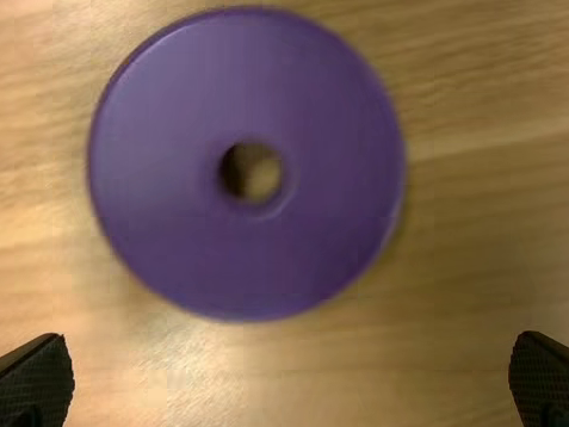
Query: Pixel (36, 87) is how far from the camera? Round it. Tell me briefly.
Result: 12 cm or so.
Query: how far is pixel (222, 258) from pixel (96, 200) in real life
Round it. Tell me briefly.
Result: Estimated: 3 cm.
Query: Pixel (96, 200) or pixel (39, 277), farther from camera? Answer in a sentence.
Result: Pixel (39, 277) is more distant.
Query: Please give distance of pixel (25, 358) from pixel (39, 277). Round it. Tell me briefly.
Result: approx 6 cm
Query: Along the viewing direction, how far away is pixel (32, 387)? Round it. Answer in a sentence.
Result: It's 7 cm away.
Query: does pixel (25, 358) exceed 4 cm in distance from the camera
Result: yes
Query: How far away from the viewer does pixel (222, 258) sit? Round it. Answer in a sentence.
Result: It's about 11 cm away.
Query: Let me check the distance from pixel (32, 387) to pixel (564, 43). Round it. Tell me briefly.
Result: ~14 cm
